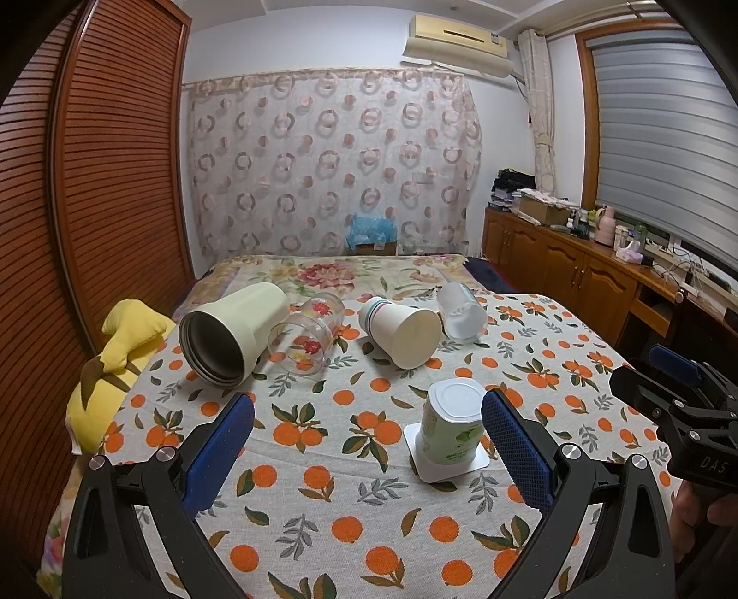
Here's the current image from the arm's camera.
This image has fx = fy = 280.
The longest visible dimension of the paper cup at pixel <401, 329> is 9.8 cm.
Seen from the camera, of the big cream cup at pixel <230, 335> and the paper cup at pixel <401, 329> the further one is the paper cup.
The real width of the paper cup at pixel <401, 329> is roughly 6.1 cm.
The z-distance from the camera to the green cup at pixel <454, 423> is 17.3 cm.
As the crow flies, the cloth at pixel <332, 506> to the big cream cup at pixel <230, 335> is 17.1 cm.
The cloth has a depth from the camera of 17.1 cm.
